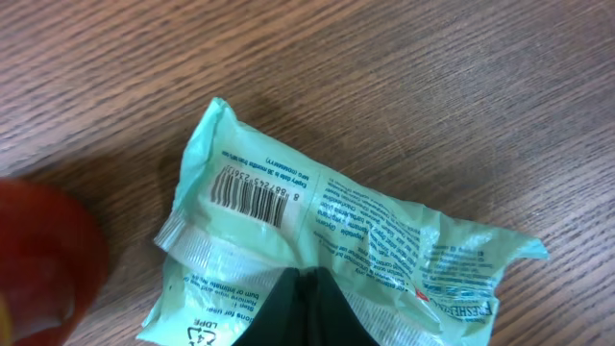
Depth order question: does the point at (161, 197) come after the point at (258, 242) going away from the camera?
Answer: yes
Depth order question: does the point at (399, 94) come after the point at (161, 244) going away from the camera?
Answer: yes
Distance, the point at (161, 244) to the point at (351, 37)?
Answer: 0.098 m
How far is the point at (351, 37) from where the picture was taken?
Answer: 0.116 m
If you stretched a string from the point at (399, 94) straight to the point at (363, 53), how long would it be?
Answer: 0.021 m
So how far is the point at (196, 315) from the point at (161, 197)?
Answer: 0.044 m
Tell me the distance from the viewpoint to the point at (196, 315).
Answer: 0.098 m
